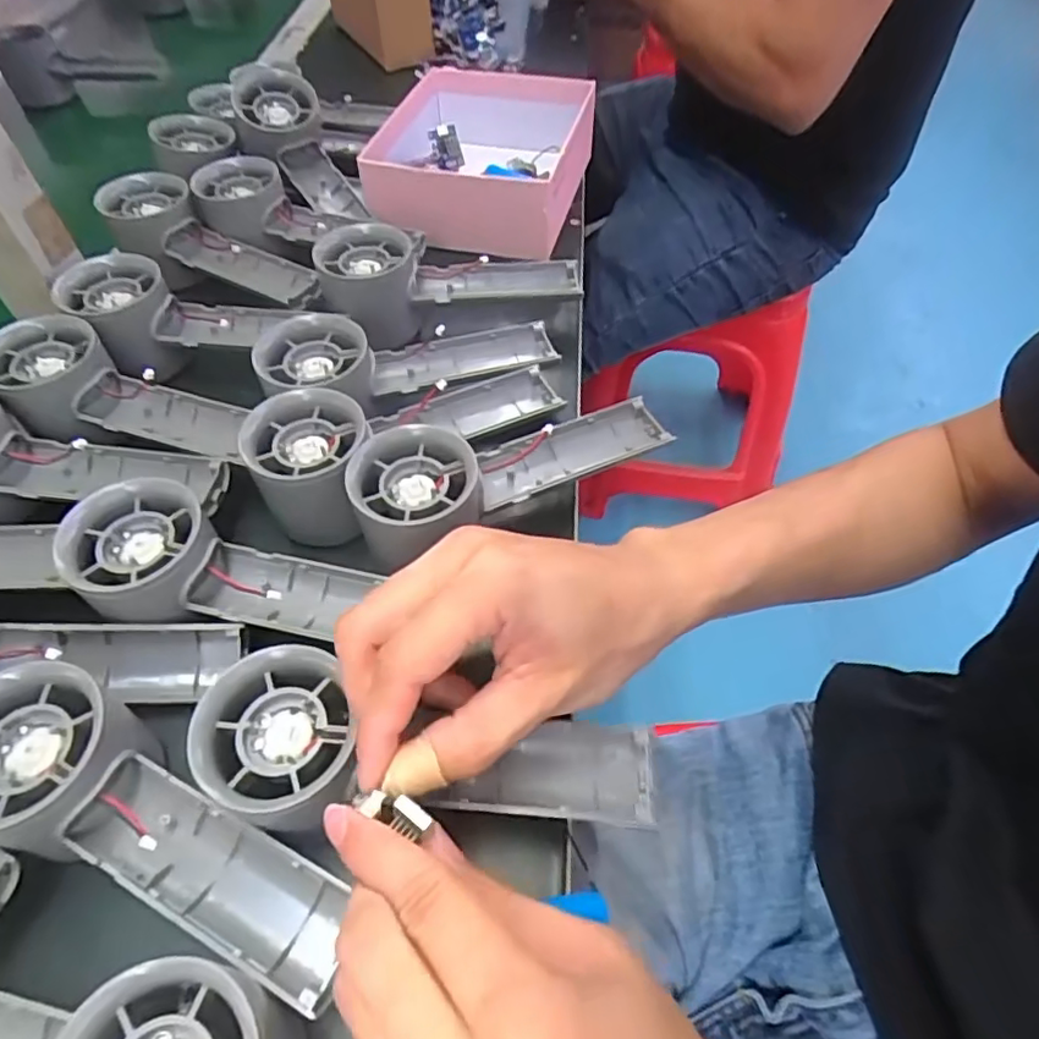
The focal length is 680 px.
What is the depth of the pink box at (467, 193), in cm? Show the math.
Edges: (357, 163), (588, 163)
Physical size: about 18.3 cm
Size in the image = 588 - 357 = 231 px
Distance = focal length * physical size / size in the image = 680 * 18.3 / 231 = 53.9 cm
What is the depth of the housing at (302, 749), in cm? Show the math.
Edges: (186, 737), (648, 737)
Physical size: about 16.4 cm
Size in the image = 648 - 186 = 462 px
Distance = focal length * physical size / size in the image = 680 * 16.4 / 462 = 24.1 cm
